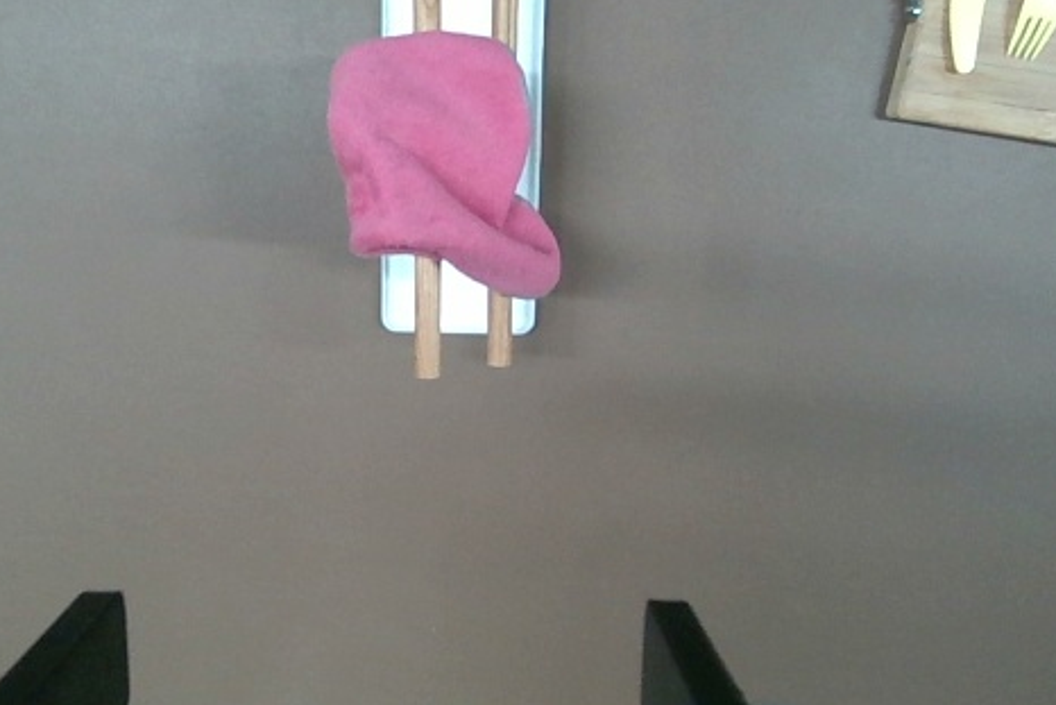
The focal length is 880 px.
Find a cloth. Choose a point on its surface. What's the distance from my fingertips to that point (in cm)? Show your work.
Where the fingertips would meet: pixel (387, 650), depth ≈ 16.4 cm
Cloth: pixel (427, 105), depth ≈ 44.3 cm
Ahead = object depth - fingertip depth = 44.3 - 16.4 = 27.9 cm
Right of the fingertips ≈ 0.3 cm
Down from the fingertips ≈ -16.9 cm
Distance = sqrt(ahead^2 + right^2 + down^2) = sqrt(27.9^2 + 0.3^2 + (-16.9)^2) = 32.6 cm
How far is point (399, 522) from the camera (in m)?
0.65
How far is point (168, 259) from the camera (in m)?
0.62
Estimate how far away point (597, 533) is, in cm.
64.4
